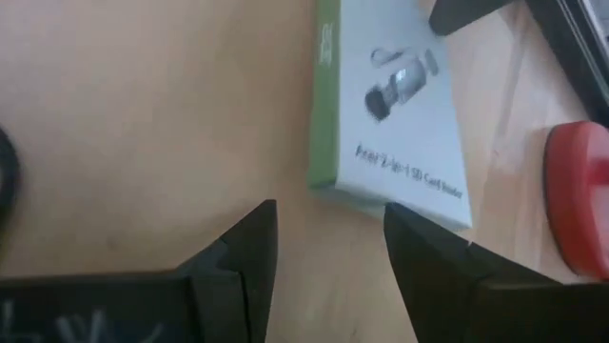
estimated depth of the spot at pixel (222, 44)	10.9 centimeters
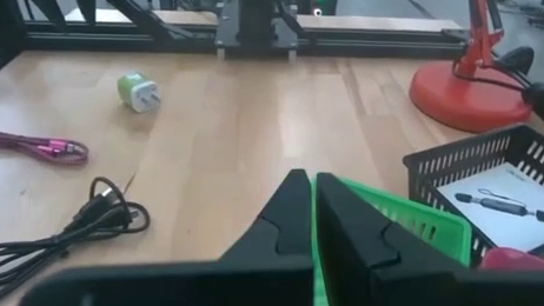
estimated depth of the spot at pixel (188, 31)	59.6 centimeters
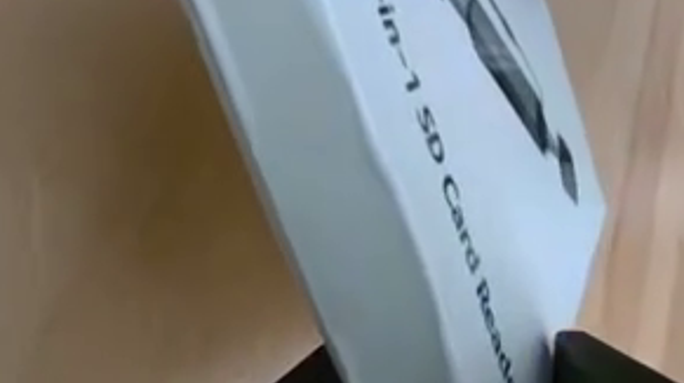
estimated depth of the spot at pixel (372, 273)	7.3 centimeters
